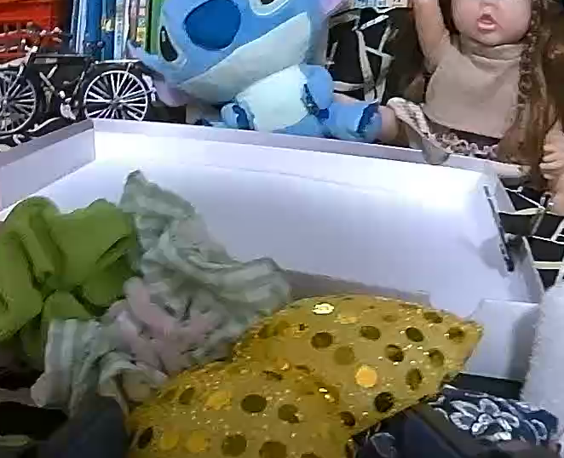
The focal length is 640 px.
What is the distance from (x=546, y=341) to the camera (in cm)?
20.1

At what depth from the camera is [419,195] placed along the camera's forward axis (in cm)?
43.9

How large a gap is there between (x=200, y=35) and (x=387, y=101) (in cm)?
20.2

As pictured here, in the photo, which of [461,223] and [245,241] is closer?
[245,241]

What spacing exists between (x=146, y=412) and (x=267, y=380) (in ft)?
0.104

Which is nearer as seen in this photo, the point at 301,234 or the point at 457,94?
the point at 301,234

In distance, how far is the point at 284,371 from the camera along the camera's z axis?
0.164 metres

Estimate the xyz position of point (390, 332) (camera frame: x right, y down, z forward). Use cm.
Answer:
(3.2, 3.0, 18.2)

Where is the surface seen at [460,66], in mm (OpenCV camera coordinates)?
(150, -138, 510)

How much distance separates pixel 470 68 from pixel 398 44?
3.72 inches

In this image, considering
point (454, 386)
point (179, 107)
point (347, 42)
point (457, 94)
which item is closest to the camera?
point (454, 386)

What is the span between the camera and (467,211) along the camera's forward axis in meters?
0.416

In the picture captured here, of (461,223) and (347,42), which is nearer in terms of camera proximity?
(461,223)

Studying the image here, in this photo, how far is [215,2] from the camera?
48.5cm

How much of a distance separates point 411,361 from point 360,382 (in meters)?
0.020

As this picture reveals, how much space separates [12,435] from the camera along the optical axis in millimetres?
188

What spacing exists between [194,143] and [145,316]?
29.5 cm

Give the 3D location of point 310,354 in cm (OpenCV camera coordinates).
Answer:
(0.8, 3.4, 17.3)

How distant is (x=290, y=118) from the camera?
1.703 ft

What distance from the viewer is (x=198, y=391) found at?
155 mm

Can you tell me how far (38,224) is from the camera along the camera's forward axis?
202 millimetres

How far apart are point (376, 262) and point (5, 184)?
0.764 ft

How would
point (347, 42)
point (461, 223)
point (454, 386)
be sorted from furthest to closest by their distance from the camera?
1. point (347, 42)
2. point (461, 223)
3. point (454, 386)
